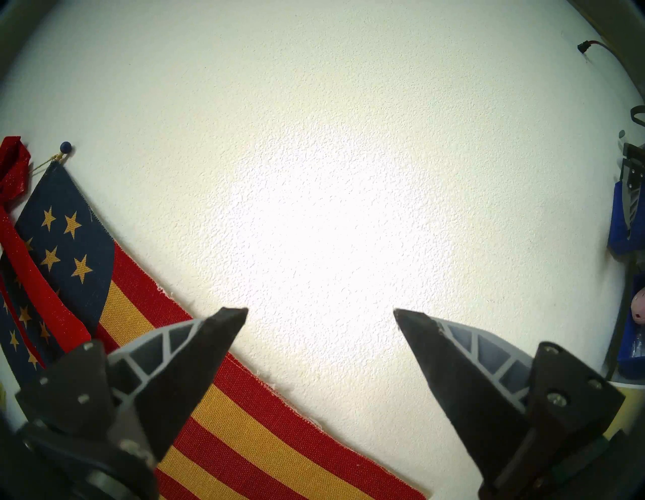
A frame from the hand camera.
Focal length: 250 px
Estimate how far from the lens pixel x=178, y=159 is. 29.9 cm
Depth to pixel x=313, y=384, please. 27.2 cm
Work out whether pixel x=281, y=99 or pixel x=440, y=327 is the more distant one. pixel x=281, y=99
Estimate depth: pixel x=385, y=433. 26.8 cm
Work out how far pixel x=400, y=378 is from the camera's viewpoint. 28.0 cm
